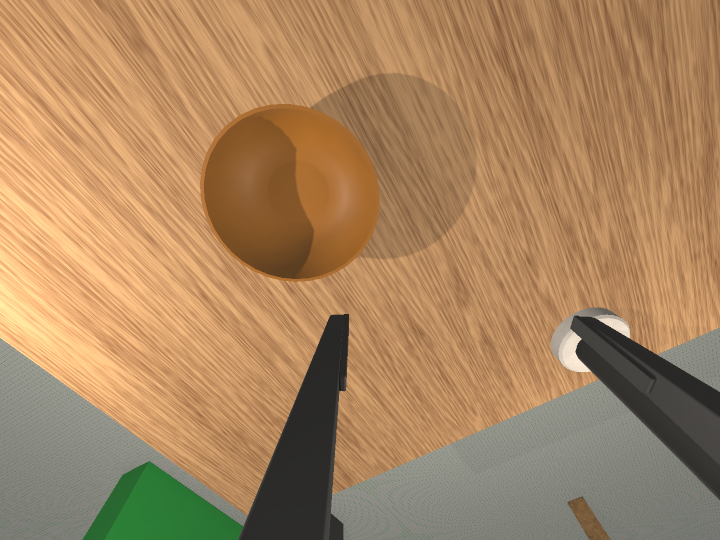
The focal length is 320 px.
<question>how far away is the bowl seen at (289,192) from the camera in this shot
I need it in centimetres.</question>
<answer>Maybe 31.3 cm.</answer>
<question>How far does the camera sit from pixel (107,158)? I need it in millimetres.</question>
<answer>Estimated at 294 mm.</answer>
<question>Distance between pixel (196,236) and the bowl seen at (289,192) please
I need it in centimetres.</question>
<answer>11.1 cm or so.</answer>
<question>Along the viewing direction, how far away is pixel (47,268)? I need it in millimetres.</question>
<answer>The depth is 335 mm.</answer>
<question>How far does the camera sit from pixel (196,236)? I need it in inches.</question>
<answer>Maybe 13.0 in.</answer>
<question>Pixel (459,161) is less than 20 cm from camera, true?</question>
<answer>nope</answer>
